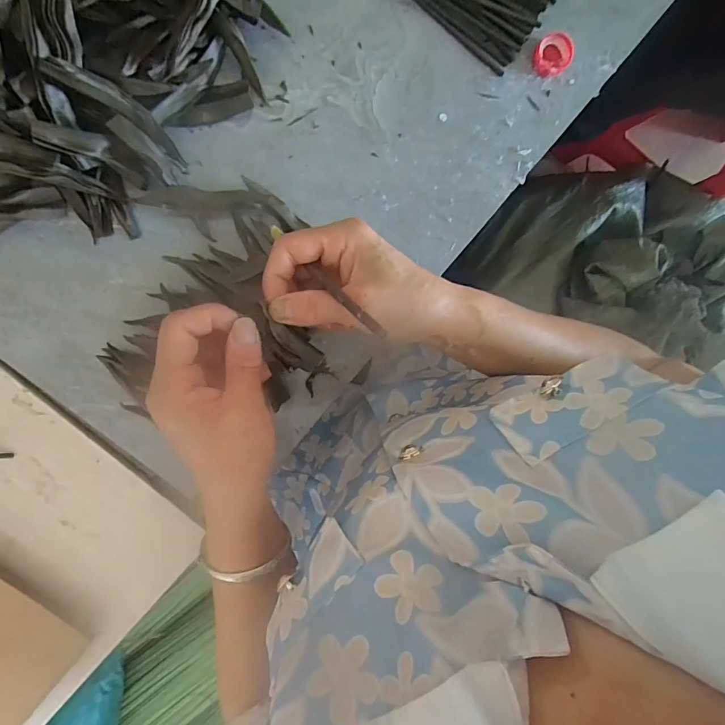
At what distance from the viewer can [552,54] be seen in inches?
16.08

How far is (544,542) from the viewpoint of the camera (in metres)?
0.201

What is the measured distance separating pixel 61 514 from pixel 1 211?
0.269 meters

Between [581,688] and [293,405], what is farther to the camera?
[293,405]

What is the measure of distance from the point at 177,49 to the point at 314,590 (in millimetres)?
399

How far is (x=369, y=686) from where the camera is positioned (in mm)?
205

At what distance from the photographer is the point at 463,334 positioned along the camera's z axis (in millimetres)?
295

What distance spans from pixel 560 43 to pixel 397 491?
42.5 cm

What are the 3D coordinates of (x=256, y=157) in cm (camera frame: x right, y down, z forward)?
(-9.5, -18.3, 39.5)

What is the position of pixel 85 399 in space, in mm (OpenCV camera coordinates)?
(-251, 33, 402)

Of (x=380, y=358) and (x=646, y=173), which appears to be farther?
(x=646, y=173)

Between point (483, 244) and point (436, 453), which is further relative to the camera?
point (483, 244)

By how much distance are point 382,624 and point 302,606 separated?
0.053 m

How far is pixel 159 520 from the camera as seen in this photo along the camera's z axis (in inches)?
16.46

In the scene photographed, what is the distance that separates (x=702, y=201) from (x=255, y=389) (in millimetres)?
1062

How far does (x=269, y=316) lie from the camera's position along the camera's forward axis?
275mm

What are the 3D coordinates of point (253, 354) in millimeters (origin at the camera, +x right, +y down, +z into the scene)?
(-67, -5, 272)

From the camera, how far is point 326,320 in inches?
10.68

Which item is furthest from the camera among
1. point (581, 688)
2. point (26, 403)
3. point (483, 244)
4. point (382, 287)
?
point (483, 244)

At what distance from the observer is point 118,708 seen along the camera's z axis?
971 mm

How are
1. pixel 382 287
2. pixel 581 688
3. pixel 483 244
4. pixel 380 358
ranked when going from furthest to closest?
pixel 483 244 > pixel 380 358 > pixel 382 287 > pixel 581 688

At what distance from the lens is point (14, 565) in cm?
40.7

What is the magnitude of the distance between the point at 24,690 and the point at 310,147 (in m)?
0.559
